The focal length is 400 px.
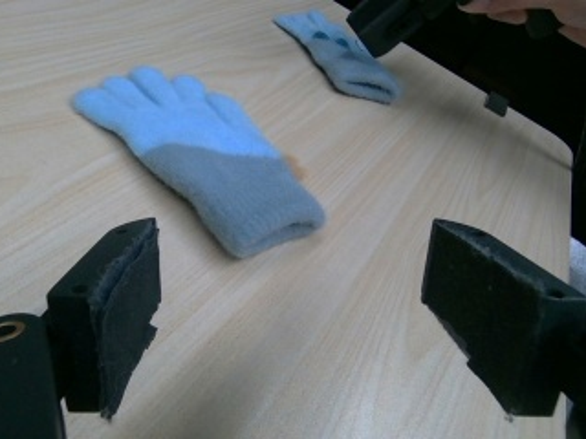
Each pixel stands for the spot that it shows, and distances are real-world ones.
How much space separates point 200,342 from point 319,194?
10.7 centimetres

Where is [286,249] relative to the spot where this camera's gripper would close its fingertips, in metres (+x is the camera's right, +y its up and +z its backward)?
(-0.003, -0.006, -0.068)

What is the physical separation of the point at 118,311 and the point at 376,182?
0.644 ft

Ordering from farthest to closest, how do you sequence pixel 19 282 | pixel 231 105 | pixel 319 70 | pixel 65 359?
1. pixel 319 70
2. pixel 231 105
3. pixel 19 282
4. pixel 65 359

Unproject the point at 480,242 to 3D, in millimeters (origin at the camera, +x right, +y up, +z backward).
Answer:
(39, -5, -87)

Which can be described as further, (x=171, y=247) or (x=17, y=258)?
(x=171, y=247)

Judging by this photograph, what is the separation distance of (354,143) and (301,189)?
90 mm

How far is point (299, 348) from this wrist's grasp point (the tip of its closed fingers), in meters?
0.06

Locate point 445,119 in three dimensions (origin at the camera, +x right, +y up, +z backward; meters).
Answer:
(0.126, 0.083, -0.343)

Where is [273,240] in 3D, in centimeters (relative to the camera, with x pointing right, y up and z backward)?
(-0.9, -0.9, -17.4)

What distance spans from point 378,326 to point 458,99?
28.6 cm

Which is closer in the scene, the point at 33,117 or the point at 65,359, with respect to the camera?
the point at 65,359

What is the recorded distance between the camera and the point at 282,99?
0.880 feet

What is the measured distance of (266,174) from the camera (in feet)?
0.62

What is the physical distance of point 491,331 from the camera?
0.264 feet

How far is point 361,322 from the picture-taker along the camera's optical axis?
0.17m

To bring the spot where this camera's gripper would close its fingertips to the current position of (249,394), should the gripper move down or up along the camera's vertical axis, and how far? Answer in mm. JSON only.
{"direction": "down", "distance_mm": 51}

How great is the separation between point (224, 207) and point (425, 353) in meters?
0.10

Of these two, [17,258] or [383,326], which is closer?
[17,258]

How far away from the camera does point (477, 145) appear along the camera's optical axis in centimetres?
33.0

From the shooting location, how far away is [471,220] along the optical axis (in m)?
0.26

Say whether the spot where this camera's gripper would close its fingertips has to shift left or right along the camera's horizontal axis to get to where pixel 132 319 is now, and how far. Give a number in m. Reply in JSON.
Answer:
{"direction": "left", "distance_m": 0.032}

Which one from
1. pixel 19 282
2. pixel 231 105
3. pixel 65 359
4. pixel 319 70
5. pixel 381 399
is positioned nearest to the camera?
pixel 65 359

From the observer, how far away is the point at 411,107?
1.096 ft

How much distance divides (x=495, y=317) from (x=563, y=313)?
12 mm

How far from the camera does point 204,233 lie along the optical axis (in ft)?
0.56

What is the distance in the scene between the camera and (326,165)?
236 millimetres
